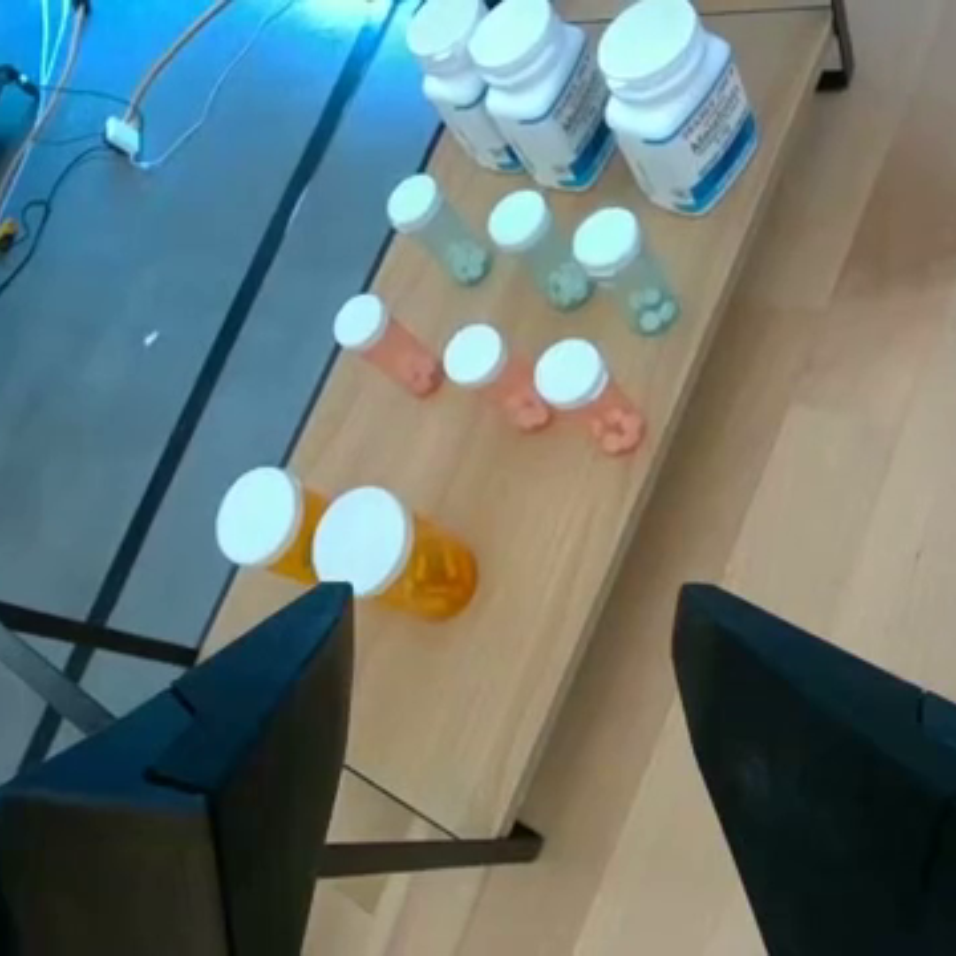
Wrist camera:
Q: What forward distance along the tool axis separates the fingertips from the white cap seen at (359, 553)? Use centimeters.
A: 21.3
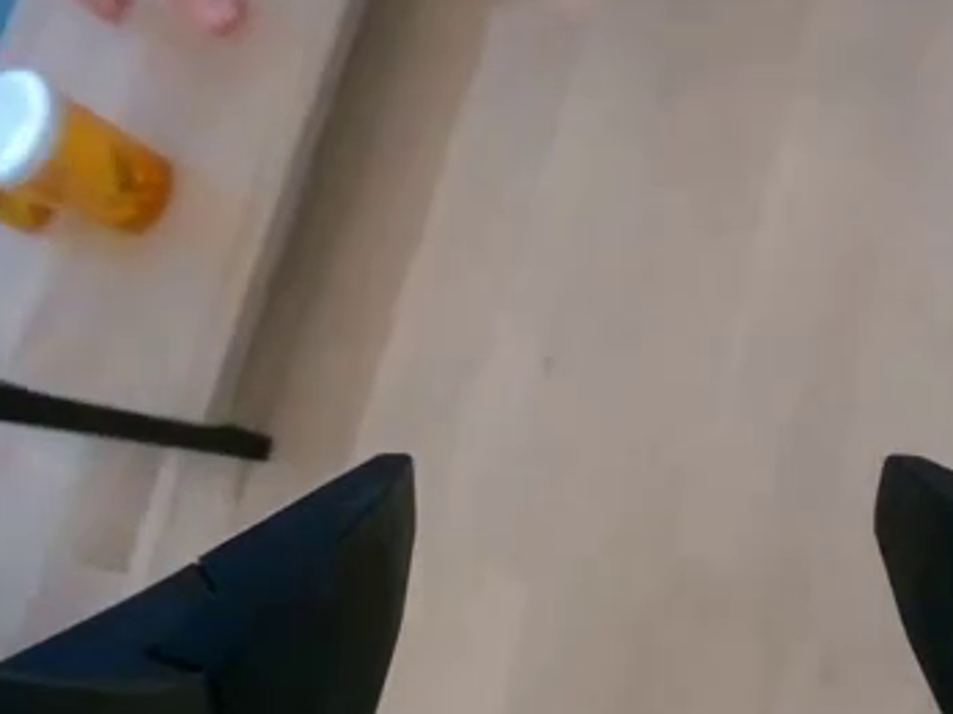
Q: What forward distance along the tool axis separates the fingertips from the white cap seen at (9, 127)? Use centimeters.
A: 23.2
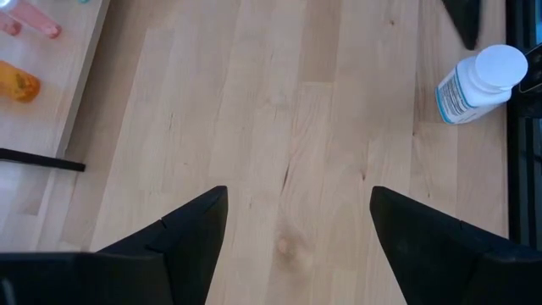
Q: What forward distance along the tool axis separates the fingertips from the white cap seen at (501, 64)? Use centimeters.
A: 14.5
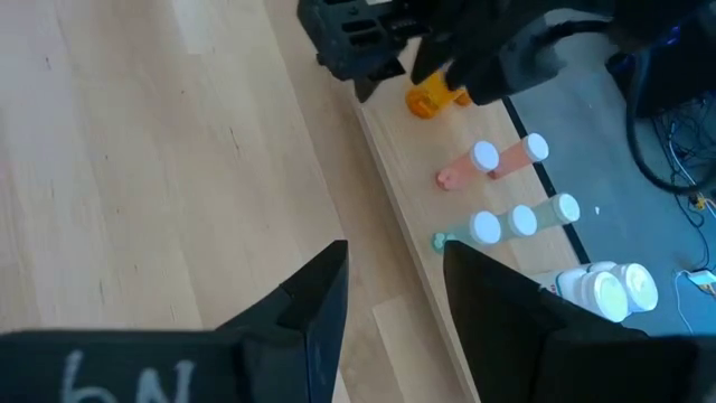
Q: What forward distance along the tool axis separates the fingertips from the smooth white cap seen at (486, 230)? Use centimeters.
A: 16.3
